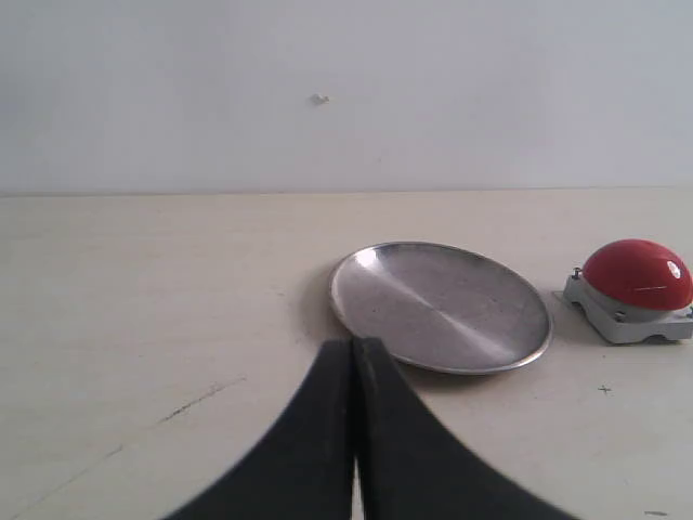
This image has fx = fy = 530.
Distance from pixel (538, 289) to the button near (637, 276), in centimetres? Reply in plain English.

Going straight from the button near (637, 276) to pixel (538, 289) covers 9.7cm.

Tell me the distance between the camera and the plate near (440, 306). Measure in centimetres. Reply in plain English.

The plate near (440, 306) appears at a camera distance of 49.1cm.

So how much further back is pixel (226, 117) than the button near (637, 276), then, in centimetres? Reply in plain English.

How much farther pixel (226, 117) is than the button near (637, 276) from the camera: 16.3cm.

What is the distance between the camera and pixel (538, 289), in centimetres? Reply in plain English.

The z-distance from the camera to pixel (538, 289) is 53.9cm.

